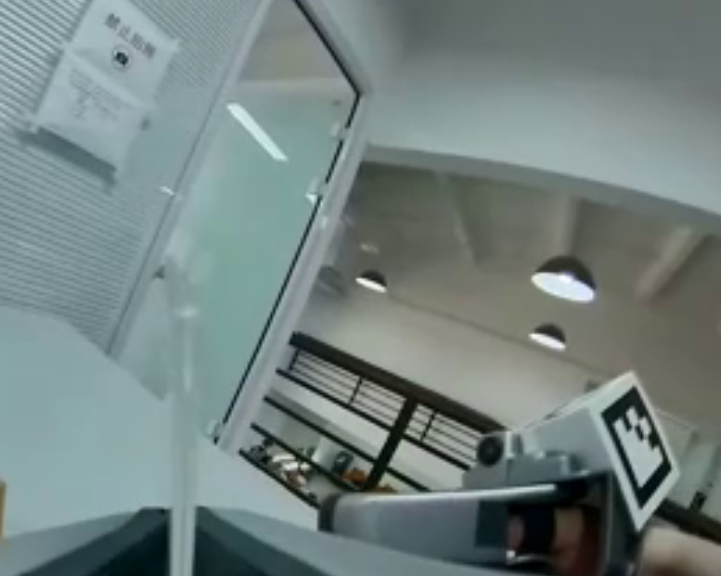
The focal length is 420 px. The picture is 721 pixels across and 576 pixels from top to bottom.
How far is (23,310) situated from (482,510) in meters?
1.21

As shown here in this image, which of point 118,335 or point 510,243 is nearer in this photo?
point 118,335

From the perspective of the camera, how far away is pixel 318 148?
2209 mm

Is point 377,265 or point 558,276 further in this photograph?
point 377,265

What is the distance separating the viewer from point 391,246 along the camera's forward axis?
5.95 meters

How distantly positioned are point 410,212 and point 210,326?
13.716ft

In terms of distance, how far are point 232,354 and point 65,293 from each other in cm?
105.4

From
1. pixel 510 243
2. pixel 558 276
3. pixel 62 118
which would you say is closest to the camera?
pixel 62 118

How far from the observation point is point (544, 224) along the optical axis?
201.43 inches

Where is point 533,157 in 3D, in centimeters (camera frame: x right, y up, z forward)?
(86.2, 62.0, 213.2)

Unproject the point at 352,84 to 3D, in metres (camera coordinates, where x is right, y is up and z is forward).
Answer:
(0.009, 1.123, 2.306)

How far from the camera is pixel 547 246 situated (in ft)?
17.33

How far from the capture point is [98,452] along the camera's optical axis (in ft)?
1.55

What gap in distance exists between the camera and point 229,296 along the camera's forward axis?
6.175 ft

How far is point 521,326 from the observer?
226.72 inches

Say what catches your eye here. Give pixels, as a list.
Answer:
- card [176, 491]

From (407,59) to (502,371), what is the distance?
4250 millimetres

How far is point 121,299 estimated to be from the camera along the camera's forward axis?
49.11 inches
